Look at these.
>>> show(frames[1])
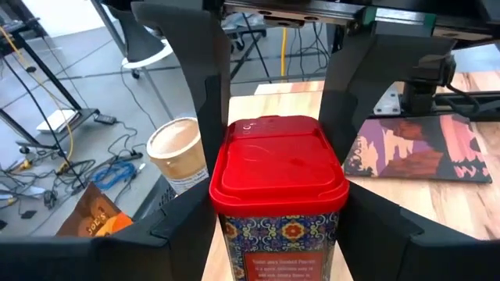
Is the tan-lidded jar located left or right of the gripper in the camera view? Left
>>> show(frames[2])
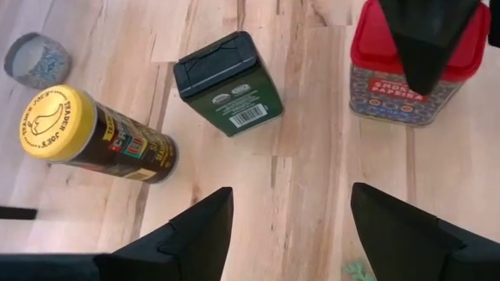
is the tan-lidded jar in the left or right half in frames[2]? Left
